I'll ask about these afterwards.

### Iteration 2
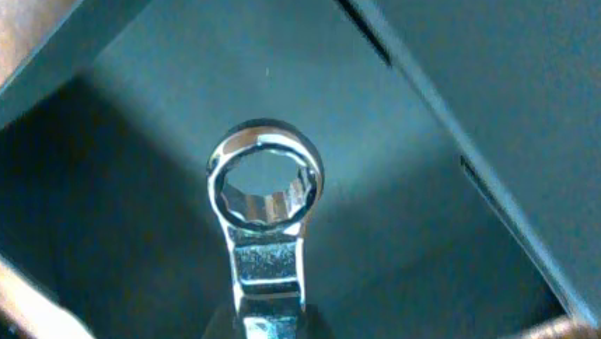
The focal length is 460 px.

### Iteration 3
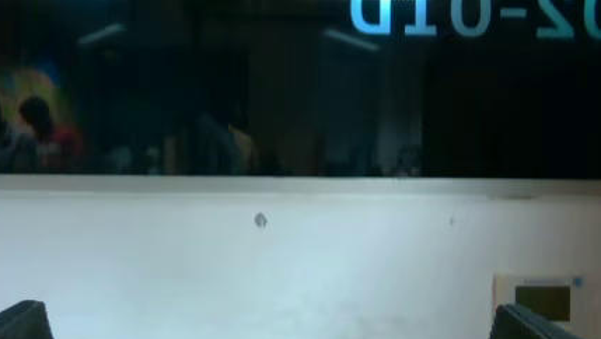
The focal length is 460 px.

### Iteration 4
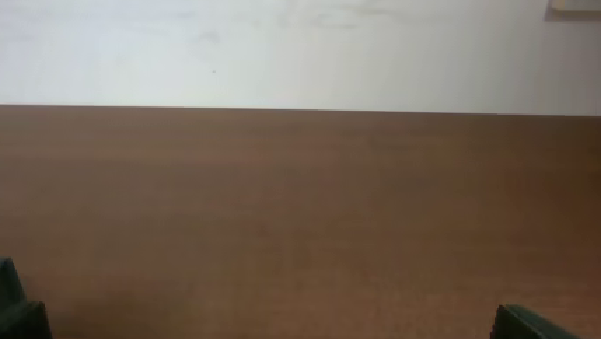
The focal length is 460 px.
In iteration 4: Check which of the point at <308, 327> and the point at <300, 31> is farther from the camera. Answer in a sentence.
The point at <300, 31>, it's more distant.
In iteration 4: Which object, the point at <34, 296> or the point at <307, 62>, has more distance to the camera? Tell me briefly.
The point at <307, 62>, by depth.
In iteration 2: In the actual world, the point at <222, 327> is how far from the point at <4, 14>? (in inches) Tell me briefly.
Looks like 8.9 inches.
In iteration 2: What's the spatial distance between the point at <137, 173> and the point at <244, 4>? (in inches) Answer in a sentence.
My estimate is 4.5 inches.
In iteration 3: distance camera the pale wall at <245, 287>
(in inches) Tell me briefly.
26.0 inches from the camera.
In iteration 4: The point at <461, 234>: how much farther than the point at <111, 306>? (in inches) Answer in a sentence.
Depth difference is 3.6 inches.
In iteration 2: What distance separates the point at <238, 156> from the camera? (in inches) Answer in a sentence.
I'd estimate 3.0 inches.
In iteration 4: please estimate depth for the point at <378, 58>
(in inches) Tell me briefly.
About 23.5 inches from the camera.
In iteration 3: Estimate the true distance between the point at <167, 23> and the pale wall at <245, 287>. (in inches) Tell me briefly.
Around 16.2 inches, point to point.
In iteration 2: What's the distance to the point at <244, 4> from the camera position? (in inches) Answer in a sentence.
Its depth is about 8.2 inches.
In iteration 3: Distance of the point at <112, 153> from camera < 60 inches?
Yes.
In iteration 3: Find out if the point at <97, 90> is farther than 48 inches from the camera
No.
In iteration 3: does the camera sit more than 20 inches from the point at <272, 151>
Yes.
